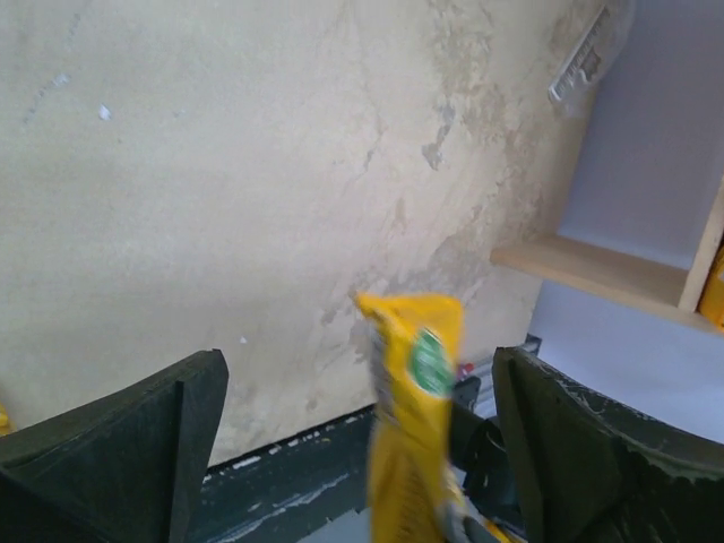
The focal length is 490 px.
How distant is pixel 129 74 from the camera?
23.6cm

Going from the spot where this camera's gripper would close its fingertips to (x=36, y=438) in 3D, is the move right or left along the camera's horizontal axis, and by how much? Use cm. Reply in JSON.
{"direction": "left", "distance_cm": 5.3}

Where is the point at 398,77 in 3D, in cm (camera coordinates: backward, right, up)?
(-36.8, 2.8, 14.7)

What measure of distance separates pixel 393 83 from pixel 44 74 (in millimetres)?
227

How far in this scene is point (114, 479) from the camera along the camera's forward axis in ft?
0.285

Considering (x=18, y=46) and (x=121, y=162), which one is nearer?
(x=18, y=46)

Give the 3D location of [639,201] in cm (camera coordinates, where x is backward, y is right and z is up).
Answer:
(-64.8, 38.3, 9.6)

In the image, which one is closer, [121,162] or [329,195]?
[121,162]

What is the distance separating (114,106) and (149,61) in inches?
1.11

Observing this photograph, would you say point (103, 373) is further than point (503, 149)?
No

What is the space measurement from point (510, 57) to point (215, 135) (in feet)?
1.078

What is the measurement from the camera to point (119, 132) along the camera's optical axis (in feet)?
0.790

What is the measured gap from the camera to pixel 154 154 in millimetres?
256

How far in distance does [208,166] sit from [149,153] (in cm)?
3.4

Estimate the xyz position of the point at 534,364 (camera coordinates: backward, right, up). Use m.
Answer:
(-0.117, 0.043, -0.023)

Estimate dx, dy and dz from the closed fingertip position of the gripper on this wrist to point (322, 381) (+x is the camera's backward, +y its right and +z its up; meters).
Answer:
(-0.266, -0.032, -0.067)

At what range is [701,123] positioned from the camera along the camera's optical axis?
590 mm

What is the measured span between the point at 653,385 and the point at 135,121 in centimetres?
71.6

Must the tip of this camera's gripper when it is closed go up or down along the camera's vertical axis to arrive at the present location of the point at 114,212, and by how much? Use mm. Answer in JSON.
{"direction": "up", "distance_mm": 56}

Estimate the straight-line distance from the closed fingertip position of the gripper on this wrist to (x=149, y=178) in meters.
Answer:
0.173

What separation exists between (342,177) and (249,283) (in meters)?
0.102

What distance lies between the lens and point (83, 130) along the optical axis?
0.754 ft

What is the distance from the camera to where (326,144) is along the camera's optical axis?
337 millimetres

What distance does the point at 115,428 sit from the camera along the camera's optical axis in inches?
3.45

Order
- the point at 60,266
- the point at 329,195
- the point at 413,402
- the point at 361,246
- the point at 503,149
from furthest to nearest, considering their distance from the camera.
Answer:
the point at 503,149 → the point at 361,246 → the point at 329,195 → the point at 60,266 → the point at 413,402

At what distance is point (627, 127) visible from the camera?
25.36 inches

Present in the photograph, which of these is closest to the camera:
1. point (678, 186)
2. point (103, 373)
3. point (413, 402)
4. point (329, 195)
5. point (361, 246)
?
point (413, 402)
